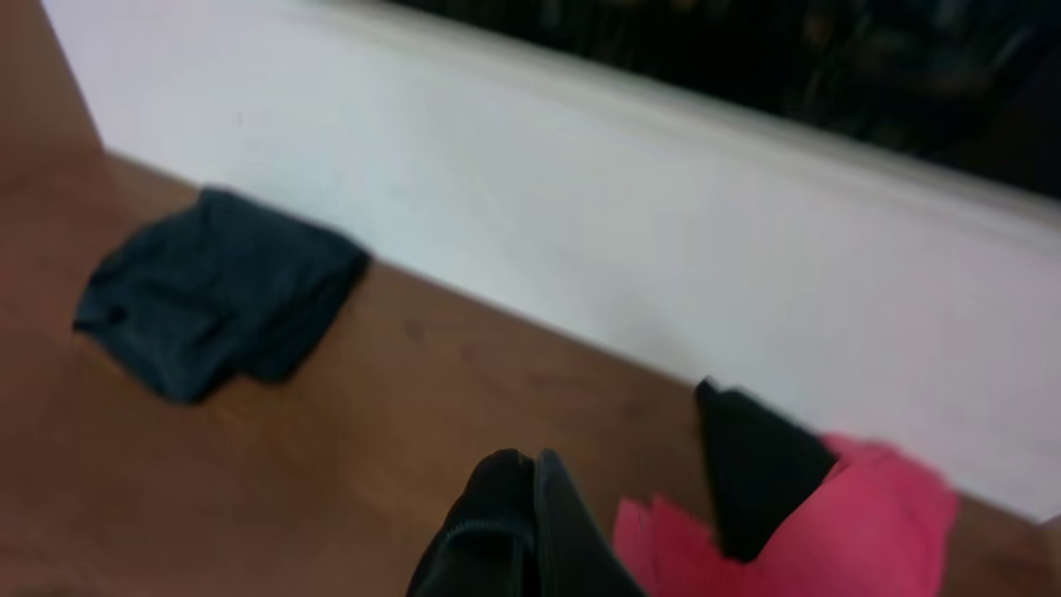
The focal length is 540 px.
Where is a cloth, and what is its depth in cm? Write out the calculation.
Pixel: (211, 299)
Edges: (148, 384), (276, 212)
Size in the image = √((276 − 148)² + (384 − 212)²) = 214 px
Actual size ≈ 28.7 cm
Depth = focal length × actual size ÷ size in the image = 540 × 28.7 ÷ 214 = 72.4 cm
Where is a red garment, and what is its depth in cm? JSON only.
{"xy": [859, 541], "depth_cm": 61.2}
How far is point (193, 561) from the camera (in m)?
0.53
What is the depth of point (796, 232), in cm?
59.1
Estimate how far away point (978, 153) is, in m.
0.54
